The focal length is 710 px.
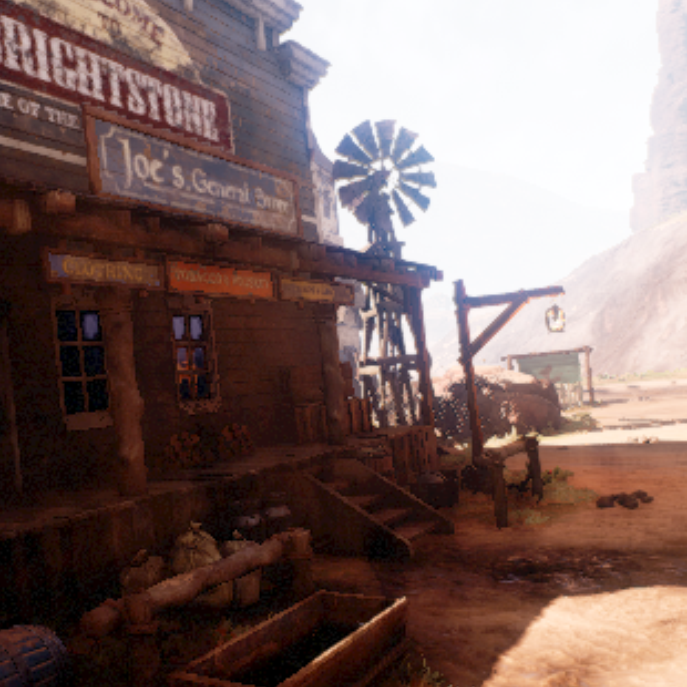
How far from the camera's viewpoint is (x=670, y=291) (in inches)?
2277

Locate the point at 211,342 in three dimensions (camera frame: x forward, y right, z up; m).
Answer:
(10.61, -2.04, 0.00)

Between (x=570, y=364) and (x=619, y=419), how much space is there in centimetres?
753

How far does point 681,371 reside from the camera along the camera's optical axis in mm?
49804

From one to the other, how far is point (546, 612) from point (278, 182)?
19.7 feet

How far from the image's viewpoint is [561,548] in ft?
24.5

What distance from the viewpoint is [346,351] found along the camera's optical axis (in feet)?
134

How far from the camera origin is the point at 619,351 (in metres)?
56.8

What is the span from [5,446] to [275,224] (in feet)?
13.7

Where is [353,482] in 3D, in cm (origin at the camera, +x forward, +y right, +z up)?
(887, 8, -176)

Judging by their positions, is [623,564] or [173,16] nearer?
[623,564]

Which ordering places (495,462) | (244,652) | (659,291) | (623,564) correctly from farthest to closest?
(659,291), (495,462), (623,564), (244,652)

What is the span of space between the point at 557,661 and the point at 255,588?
9.26ft

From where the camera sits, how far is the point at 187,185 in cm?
760

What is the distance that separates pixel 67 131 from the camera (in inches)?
345

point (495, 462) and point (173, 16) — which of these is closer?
point (495, 462)

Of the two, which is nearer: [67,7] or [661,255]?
[67,7]

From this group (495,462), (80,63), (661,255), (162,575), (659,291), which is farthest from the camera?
(661,255)

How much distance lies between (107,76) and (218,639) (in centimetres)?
759

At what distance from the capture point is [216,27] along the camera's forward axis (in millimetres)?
11745

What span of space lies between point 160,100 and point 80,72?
1461mm

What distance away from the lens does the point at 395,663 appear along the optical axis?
4366mm

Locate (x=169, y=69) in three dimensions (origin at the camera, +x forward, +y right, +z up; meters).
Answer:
(10.61, -2.64, 4.05)
